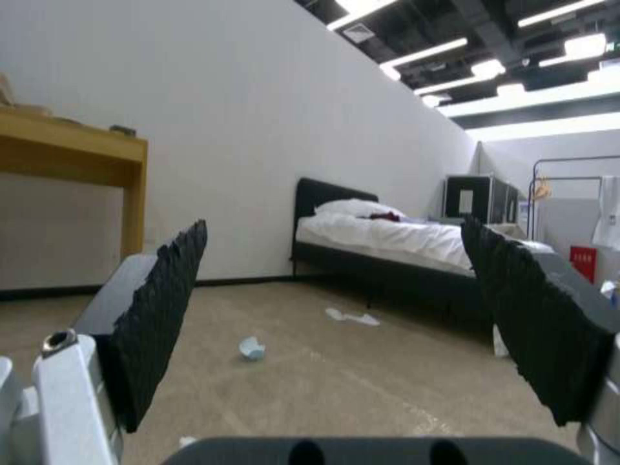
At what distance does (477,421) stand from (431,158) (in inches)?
175.60

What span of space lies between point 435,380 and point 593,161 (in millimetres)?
5313

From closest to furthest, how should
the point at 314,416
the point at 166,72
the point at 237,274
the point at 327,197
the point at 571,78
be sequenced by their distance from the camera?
the point at 314,416 → the point at 166,72 → the point at 237,274 → the point at 327,197 → the point at 571,78

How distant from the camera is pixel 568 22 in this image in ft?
18.614

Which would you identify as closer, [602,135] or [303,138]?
[303,138]

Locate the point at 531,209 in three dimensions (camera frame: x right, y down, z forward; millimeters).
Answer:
(2961, -210, 4180)

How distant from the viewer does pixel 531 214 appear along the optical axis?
4.221 m

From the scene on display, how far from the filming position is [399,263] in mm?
2359

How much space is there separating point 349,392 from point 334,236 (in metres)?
1.648

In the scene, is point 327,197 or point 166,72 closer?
point 166,72

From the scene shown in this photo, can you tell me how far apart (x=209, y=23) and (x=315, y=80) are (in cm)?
118.9

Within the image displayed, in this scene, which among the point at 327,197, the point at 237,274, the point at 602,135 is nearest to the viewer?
the point at 237,274

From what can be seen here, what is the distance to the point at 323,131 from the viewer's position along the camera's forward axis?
11.391ft

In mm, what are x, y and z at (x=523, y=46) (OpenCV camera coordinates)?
(4274, -2776, 6280)

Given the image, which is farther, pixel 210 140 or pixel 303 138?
pixel 303 138

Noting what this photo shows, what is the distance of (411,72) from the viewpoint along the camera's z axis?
25.124 ft

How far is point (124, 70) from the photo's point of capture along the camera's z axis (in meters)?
2.152

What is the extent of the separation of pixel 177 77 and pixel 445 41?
237.18 inches

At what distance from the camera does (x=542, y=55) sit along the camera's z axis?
6.368 meters

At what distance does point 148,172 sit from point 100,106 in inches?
16.79

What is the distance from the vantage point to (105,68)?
2078 millimetres

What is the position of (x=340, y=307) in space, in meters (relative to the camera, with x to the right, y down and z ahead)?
(0.233, 0.453, 2.488)

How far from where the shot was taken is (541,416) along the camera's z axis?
4.081 feet
